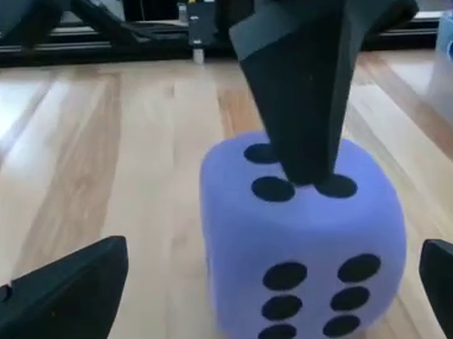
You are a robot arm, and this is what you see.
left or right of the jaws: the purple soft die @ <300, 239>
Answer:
I'm going with right.
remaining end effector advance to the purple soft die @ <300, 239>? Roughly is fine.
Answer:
About 3 cm along the axis.
